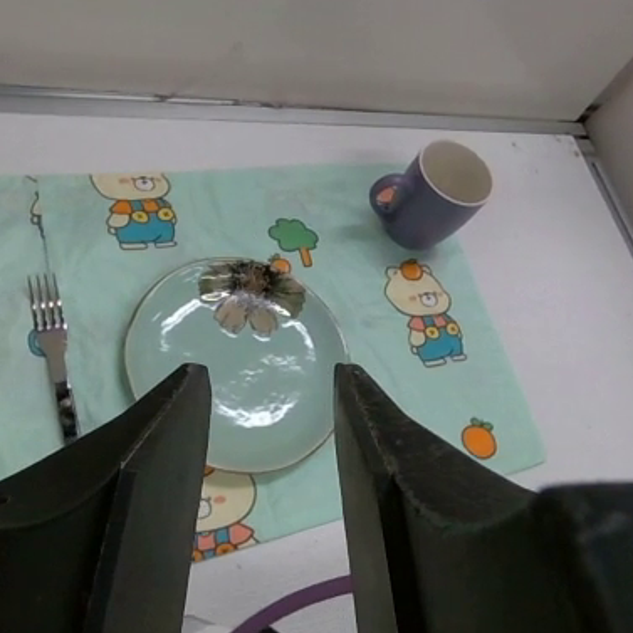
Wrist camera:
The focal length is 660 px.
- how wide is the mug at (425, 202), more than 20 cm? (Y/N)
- N
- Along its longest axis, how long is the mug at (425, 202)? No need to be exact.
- 12 cm
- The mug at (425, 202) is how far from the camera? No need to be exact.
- 64 cm
